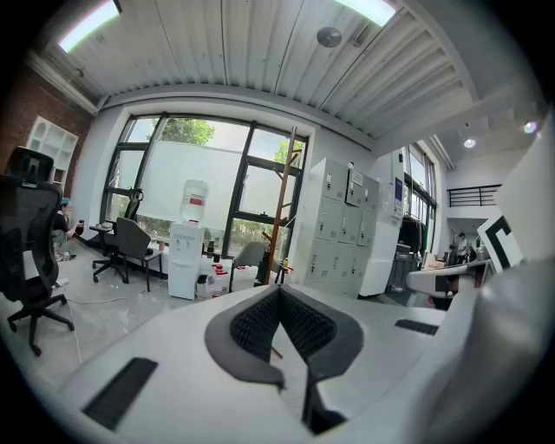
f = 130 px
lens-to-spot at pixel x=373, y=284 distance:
1.47 meters
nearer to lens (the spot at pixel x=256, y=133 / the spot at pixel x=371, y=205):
The spot at pixel x=371, y=205
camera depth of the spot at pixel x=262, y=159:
1.85 meters
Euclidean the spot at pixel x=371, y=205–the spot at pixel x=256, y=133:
1.99 meters
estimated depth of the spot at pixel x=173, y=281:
1.12 meters
